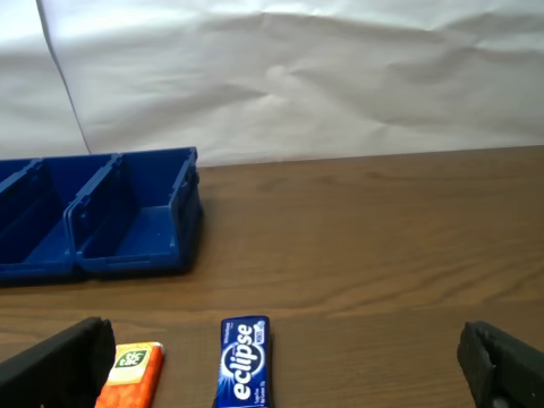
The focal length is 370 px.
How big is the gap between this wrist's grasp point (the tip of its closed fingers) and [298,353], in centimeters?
20.7

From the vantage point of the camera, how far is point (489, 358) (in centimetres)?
7.9

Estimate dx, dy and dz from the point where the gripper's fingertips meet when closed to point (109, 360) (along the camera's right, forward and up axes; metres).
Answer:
(-0.049, 0.001, -0.011)

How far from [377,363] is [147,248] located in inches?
10.60

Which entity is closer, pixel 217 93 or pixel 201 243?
pixel 201 243

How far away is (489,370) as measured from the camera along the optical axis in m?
0.079

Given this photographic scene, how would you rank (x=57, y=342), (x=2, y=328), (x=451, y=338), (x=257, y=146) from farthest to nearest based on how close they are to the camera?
(x=257, y=146) > (x=2, y=328) > (x=451, y=338) > (x=57, y=342)

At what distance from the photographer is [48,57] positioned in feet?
1.778

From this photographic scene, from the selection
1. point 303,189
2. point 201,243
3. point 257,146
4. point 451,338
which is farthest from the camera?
point 257,146

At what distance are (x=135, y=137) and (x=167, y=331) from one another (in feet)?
1.217

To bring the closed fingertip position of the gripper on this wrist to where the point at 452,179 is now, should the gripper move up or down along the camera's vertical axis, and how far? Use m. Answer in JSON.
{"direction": "up", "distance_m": 0.064}

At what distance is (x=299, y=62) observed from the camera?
532mm

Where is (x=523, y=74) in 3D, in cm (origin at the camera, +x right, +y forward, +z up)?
(37.7, 53.2, 19.5)

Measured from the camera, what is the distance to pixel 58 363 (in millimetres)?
78

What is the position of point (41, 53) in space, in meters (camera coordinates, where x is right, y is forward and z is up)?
(-0.324, 0.538, 0.212)

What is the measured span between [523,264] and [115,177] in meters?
0.446

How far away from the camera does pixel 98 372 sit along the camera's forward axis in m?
0.093

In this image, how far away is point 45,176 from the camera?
0.470 metres

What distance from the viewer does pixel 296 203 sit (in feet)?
1.563

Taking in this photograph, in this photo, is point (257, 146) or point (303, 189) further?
point (257, 146)

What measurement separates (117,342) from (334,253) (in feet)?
0.711

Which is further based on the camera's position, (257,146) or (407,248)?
(257,146)

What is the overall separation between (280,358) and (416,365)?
0.333 ft

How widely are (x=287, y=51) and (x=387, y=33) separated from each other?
14.2cm

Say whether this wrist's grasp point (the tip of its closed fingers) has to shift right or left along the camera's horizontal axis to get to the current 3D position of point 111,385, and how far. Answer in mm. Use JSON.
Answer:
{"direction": "left", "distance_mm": 114}

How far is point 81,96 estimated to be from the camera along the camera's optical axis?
56.9 centimetres

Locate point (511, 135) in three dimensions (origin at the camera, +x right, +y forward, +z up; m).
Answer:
(0.390, 0.579, 0.112)
